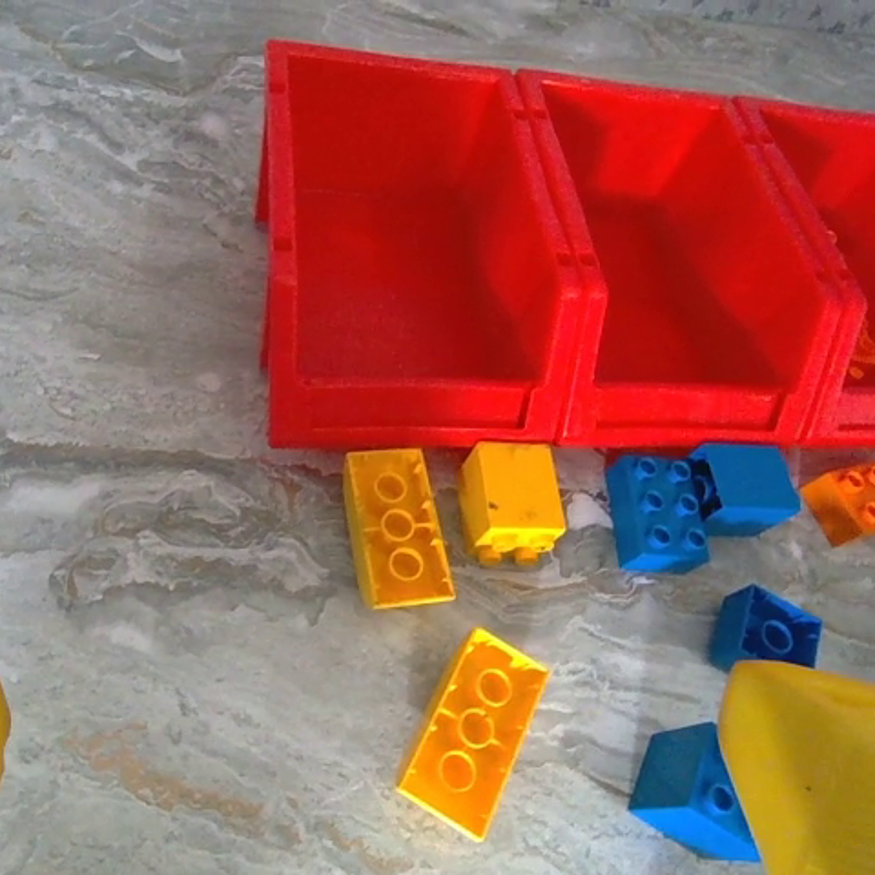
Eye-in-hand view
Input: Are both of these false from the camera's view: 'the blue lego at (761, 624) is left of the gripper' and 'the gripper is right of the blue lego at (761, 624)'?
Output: yes
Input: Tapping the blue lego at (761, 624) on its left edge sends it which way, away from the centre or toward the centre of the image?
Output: away from the centre
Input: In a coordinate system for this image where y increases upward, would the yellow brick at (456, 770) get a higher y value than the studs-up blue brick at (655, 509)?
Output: no
